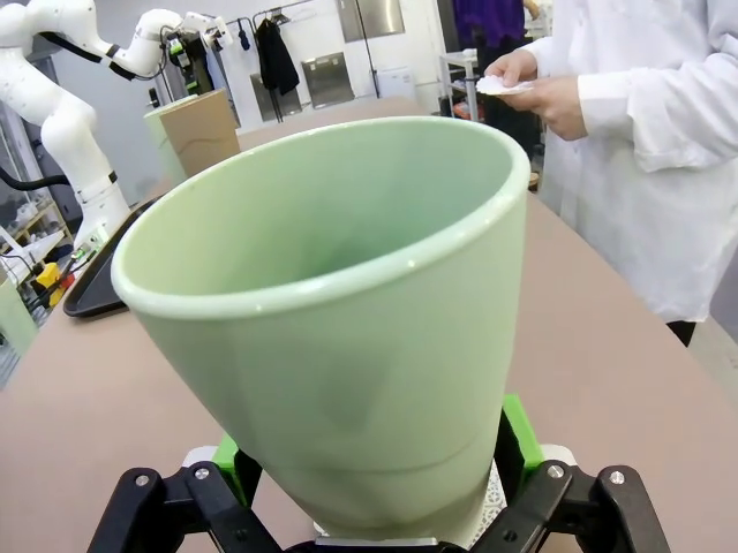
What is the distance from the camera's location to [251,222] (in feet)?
0.372

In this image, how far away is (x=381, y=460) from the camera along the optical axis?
0.073 m

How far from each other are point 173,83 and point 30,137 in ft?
5.822

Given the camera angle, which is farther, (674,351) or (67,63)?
(67,63)

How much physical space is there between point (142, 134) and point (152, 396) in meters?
4.373

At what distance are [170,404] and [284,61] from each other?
394.8cm

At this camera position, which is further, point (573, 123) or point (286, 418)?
point (573, 123)

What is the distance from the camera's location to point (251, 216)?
11.3 cm

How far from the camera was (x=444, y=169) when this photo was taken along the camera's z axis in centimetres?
10.5

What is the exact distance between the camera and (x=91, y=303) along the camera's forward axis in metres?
0.403

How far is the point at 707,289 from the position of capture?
18.07 inches

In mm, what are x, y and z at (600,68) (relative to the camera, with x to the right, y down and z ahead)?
(297, -290, 444)

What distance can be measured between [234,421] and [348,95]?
4.367m

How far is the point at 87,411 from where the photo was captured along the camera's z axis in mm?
269

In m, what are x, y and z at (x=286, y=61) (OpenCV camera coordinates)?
(-0.828, -2.121, 3.478)

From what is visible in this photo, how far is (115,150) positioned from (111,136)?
16.1 centimetres

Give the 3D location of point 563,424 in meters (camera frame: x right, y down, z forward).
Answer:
(0.097, 0.070, 0.193)

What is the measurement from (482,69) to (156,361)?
2.315 metres

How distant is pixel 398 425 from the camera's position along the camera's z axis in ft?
0.221

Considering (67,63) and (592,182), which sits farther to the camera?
(67,63)

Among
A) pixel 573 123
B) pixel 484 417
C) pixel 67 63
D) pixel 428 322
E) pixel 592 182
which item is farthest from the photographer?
pixel 67 63

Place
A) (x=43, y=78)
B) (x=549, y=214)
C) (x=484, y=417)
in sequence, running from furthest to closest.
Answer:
(x=43, y=78) > (x=549, y=214) > (x=484, y=417)

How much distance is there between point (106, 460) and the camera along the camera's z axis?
0.743 feet
